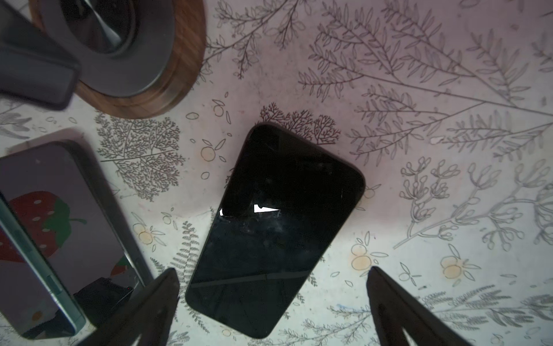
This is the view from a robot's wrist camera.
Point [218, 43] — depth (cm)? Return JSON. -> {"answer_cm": 10.3}
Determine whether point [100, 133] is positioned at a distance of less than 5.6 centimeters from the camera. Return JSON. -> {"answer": false}
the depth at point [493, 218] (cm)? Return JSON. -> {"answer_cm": 11.4}
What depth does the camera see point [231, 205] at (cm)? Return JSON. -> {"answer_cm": 12.3}
